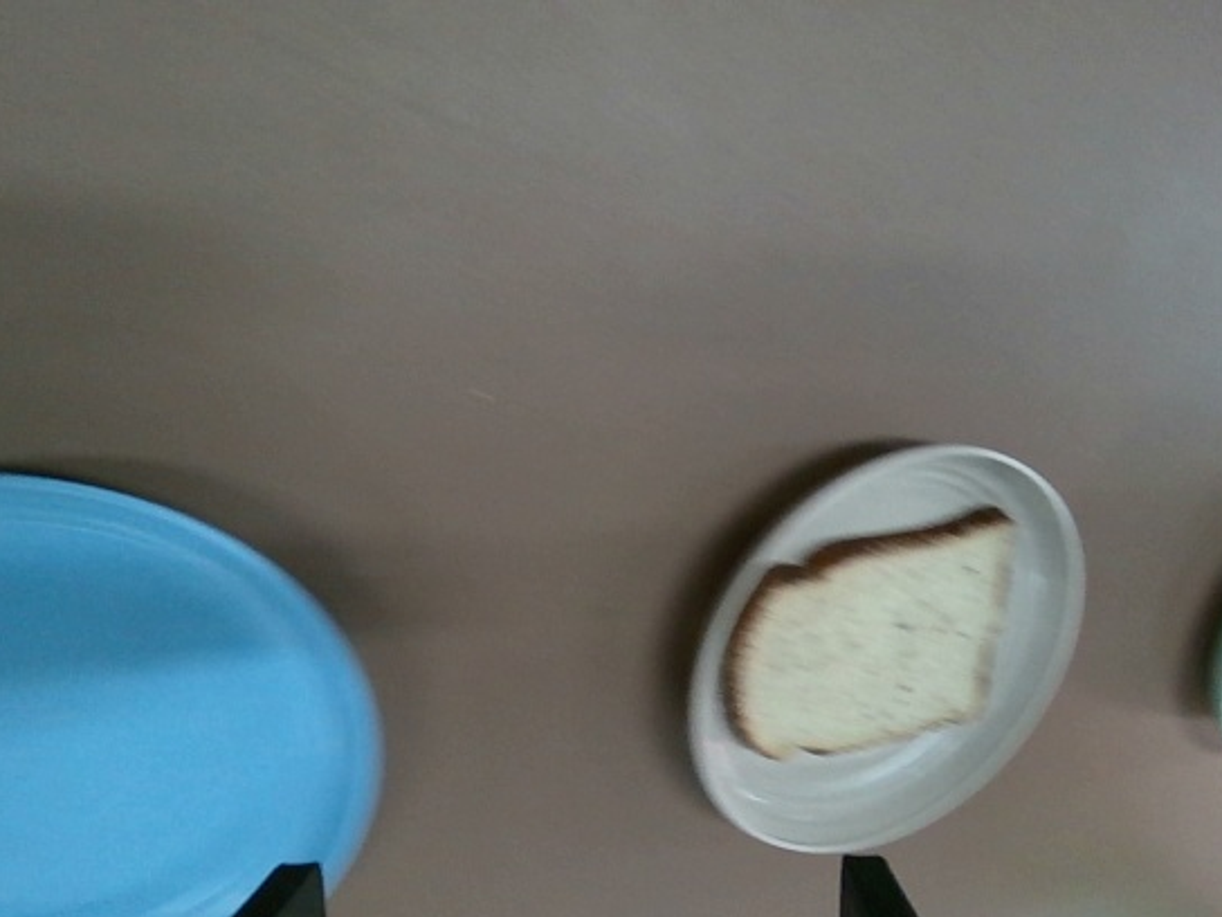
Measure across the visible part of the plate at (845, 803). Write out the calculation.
Real span ~ 19.8 cm
Edges: (722, 813), (1049, 485)
Span in pixels = sqrt((1049 - 722)**2 + (813 - 485)**2) = 463 px
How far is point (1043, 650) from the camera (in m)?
0.422
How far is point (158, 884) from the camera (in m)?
0.302
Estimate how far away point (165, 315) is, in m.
0.247
